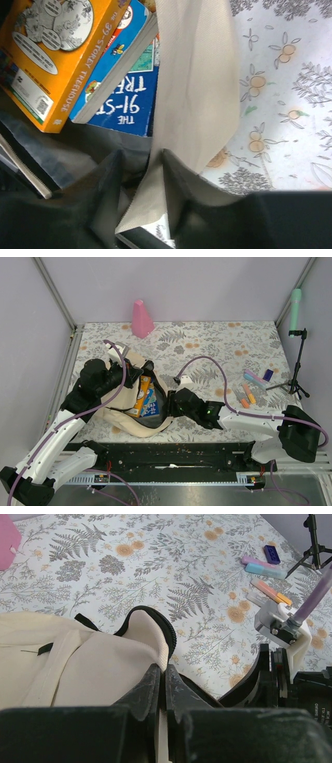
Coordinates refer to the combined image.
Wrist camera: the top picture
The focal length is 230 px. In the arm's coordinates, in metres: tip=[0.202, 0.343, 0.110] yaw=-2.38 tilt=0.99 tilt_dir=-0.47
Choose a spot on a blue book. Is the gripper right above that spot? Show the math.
Blue book: pixel (133, 104)
Going straight down, the gripper lands at: (187, 146)
Gap right in the image: about -0.042 m
Gap up in the image: about 0.044 m
Image right, in the arm's axes = (cos(yaw), sin(yaw)) = (cos(-2.38), sin(-2.38)) = (-0.724, -0.690)
Image up, in the arm's axes = (-sin(yaw), cos(yaw)) = (0.690, -0.724)
Move = gap right * image right + gap up * image up = -0.042 * (-0.724, -0.690) + 0.044 * (0.690, -0.724) = (0.061, -0.003) m
Goal = tip + move = (0.202, 0.343) + (0.061, -0.003) = (0.263, 0.340) m
Length of the move = sqrt(0.061^2 + (-0.003)^2) = 0.061 m
Lined up (within 0.02 m)? 0.061 >= 0.02, so no
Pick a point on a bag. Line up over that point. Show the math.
Bag: pixel (196, 78)
Going straight down, the gripper lands at: (187, 146)
Gap right in the image: about 0.022 m
Gap up in the image: about 0.062 m
Image right, in the arm's axes = (cos(yaw), sin(yaw)) = (cos(-2.38), sin(-2.38)) = (-0.724, -0.690)
Image up, in the arm's axes = (-sin(yaw), cos(yaw)) = (0.690, -0.724)
Move = gap right * image right + gap up * image up = 0.022 * (-0.724, -0.690) + 0.062 * (0.690, -0.724) = (0.027, -0.060) m
Goal = tip + move = (0.202, 0.343) + (0.027, -0.060) = (0.229, 0.283) m
Length of the move = sqrt(0.027^2 + (-0.060)^2) = 0.066 m
Lined up before the move (within 0.02 m)? 0.066 >= 0.02, so no
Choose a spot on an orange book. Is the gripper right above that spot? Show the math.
Orange book: pixel (51, 51)
Going straight down, the gripper lands at: (187, 146)
Gap right in the image: about -0.110 m
Gap up in the image: about 0.095 m
Image right, in the arm's axes = (cos(yaw), sin(yaw)) = (cos(-2.38), sin(-2.38)) = (-0.724, -0.690)
Image up, in the arm's axes = (-sin(yaw), cos(yaw)) = (0.690, -0.724)
Move = gap right * image right + gap up * image up = -0.110 * (-0.724, -0.690) + 0.095 * (0.690, -0.724) = (0.145, 0.007) m
Goal = tip + move = (0.202, 0.343) + (0.145, 0.007) = (0.347, 0.350) m
Length of the move = sqrt(0.145^2 + 0.007^2) = 0.145 m
Lined up (within 0.02 m)? 0.145 >= 0.02, so no
